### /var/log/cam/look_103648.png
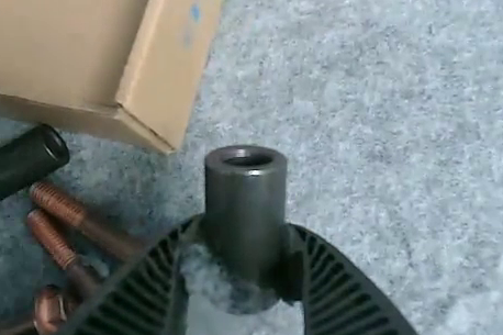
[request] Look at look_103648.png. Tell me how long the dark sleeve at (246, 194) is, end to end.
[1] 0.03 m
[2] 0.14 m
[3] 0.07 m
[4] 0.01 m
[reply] 1
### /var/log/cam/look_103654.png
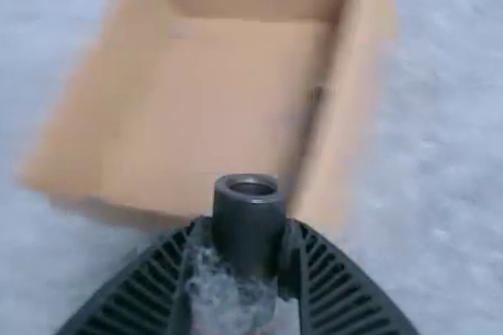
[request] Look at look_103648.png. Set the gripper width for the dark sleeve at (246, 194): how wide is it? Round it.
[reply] 0.02 m.
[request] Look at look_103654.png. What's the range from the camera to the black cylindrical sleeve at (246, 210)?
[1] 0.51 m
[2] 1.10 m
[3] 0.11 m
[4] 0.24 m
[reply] 3
